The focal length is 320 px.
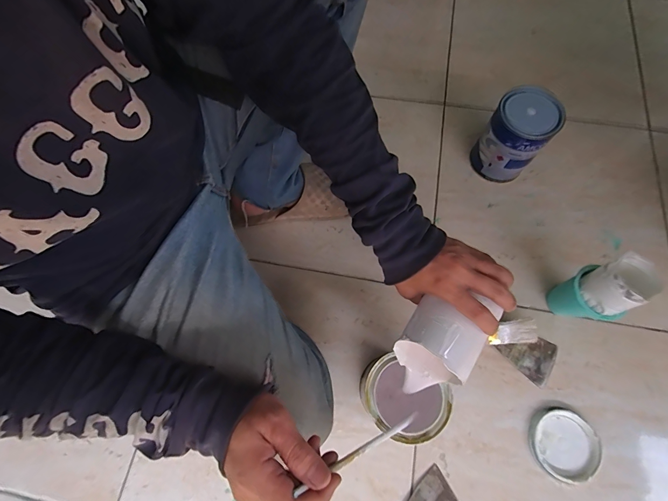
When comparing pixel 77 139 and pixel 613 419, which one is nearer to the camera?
pixel 77 139

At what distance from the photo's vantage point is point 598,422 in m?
0.475

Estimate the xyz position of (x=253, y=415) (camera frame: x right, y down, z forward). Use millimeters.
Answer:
(-66, 135, 266)

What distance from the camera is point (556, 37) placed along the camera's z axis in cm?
73.1

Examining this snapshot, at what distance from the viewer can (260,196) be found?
517mm

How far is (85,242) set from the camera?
0.940ft

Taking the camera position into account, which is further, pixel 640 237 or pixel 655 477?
pixel 640 237

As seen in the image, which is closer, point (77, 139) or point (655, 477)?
point (77, 139)

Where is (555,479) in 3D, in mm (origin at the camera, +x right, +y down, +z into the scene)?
(305, 315, 447)

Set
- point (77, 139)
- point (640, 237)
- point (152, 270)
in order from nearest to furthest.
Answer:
point (77, 139), point (152, 270), point (640, 237)

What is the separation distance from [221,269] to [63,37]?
248 mm

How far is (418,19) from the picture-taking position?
79.6 cm

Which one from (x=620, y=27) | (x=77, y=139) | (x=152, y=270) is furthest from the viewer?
(x=620, y=27)

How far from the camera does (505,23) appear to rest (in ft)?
2.469

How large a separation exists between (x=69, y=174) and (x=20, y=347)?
0.522ft

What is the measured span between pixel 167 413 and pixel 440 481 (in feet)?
1.256

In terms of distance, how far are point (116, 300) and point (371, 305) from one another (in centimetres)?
35.5

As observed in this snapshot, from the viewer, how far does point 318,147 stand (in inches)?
12.66

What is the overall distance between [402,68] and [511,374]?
663 mm

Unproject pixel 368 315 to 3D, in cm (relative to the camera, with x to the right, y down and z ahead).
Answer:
(5.6, 10.8, 53.3)

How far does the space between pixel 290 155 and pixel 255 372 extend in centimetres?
31.5

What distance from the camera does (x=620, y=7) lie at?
0.753 metres

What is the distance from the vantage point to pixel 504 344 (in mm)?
498
